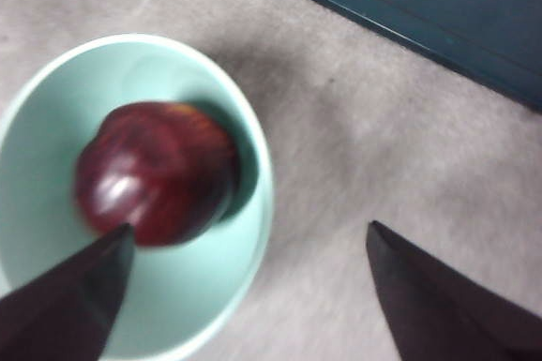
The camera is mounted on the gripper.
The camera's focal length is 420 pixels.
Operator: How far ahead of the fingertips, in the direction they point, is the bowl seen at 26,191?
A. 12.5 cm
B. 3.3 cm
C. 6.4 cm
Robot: C
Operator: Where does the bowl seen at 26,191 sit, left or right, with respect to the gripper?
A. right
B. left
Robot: B
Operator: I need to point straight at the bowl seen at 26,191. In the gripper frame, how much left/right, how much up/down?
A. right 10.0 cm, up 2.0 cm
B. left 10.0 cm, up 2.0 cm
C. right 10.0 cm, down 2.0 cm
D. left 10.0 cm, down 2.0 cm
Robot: D
